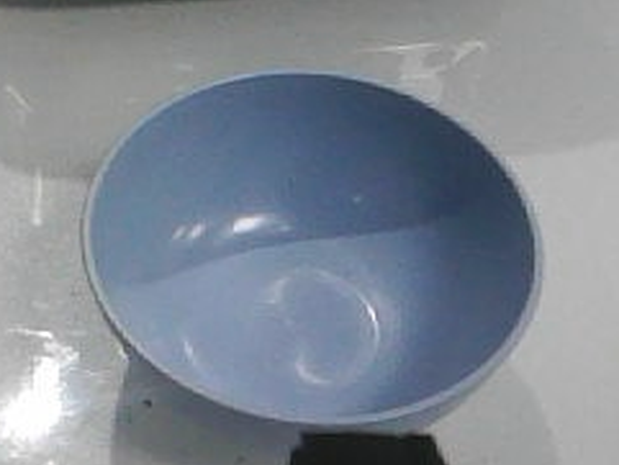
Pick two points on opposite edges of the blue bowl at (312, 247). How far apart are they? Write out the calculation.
Physical size ≈ 13.3 cm
Opposite edges: (85, 243), (537, 254)
Apparent size = √((537 − 85)² + (254 − 243)²) = 452 px
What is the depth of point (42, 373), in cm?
40.9
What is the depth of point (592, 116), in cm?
47.7
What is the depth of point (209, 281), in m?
0.42
